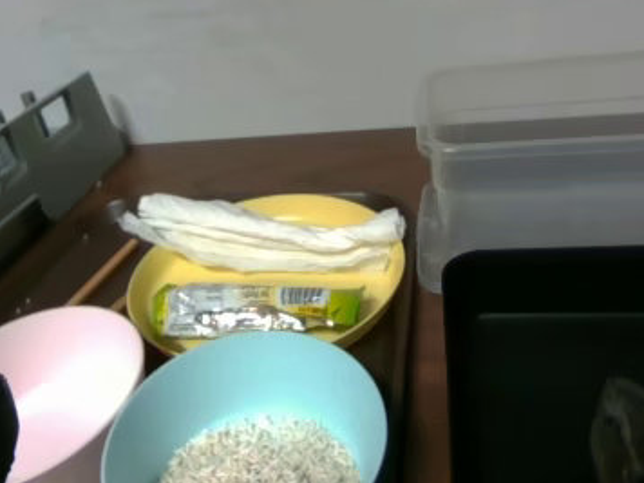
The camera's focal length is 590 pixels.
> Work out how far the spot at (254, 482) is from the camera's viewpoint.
261 mm
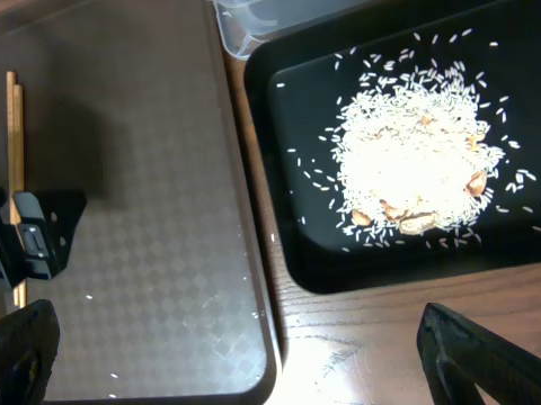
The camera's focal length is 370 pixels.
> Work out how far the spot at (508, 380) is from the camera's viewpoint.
70 mm
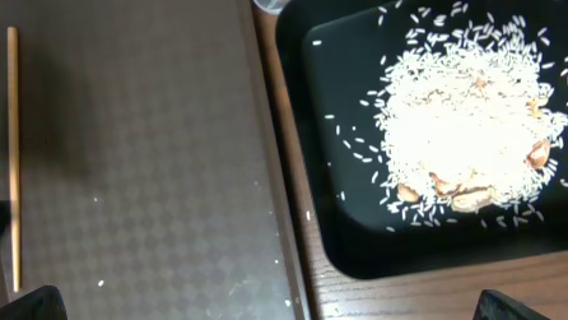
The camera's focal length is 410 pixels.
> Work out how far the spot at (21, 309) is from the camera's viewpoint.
77 mm
